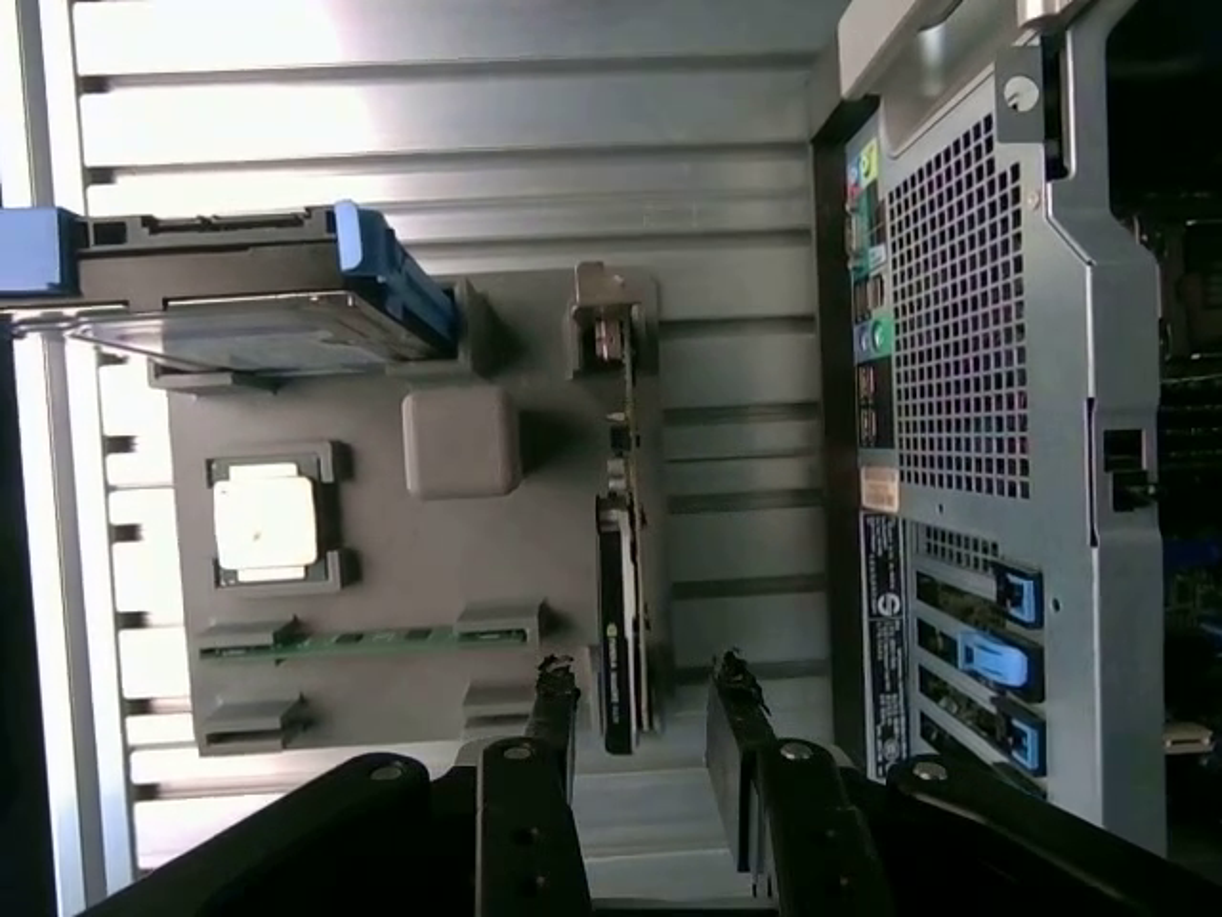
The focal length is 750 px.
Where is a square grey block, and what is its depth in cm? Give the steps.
Position in the image: (461, 428)
Endpoints: (406, 446), (518, 437)
Size in pixels = sqrt((518 - 406)**2 + (446 - 437)**2) = 112 px
Actual size ~ 2.9 cm
Depth = focal length * actual size / size in pixels = 750 * 2.9 / 112 = 19.4 cm
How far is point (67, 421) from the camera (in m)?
0.334
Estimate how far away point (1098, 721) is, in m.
0.180
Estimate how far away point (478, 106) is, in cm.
33.5
